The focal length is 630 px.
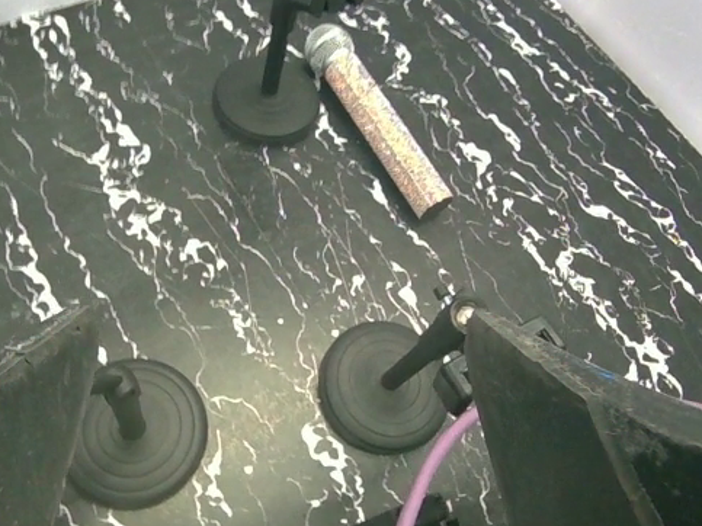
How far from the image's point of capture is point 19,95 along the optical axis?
576mm

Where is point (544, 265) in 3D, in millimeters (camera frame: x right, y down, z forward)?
(189, 2, 643)

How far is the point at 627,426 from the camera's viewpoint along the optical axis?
8.6cm

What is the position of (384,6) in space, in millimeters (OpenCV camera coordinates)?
(39, -305, 748)

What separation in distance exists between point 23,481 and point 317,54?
596 millimetres

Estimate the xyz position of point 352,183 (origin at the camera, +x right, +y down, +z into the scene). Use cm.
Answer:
(0.0, -7.9, 62.7)

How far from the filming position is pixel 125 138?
58.5cm

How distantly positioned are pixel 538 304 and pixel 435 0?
398 millimetres

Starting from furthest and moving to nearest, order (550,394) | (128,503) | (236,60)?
(236,60), (128,503), (550,394)

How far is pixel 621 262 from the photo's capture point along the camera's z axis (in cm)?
66.8

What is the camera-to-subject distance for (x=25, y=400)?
0.105 meters

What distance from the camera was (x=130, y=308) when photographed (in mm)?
517

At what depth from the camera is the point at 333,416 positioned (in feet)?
1.676

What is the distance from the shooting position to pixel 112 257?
532 millimetres

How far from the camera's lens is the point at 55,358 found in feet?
0.393

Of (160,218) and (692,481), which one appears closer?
(692,481)

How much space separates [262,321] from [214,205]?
4.78 inches

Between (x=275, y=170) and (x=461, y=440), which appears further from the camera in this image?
(x=275, y=170)

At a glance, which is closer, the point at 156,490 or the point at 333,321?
the point at 156,490

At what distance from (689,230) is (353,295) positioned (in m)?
0.389

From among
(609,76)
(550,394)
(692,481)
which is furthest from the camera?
(609,76)

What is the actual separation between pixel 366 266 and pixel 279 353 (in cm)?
11.9

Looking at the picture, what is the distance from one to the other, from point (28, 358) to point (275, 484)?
41.4 centimetres
